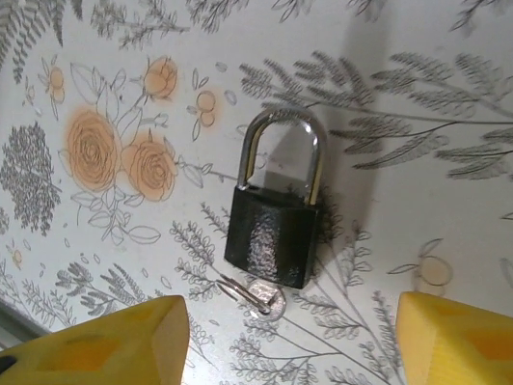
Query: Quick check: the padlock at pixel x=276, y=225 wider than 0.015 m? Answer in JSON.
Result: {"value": true}
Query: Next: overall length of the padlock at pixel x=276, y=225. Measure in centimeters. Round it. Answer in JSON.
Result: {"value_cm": 6}
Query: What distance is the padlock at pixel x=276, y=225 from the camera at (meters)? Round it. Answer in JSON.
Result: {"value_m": 0.12}
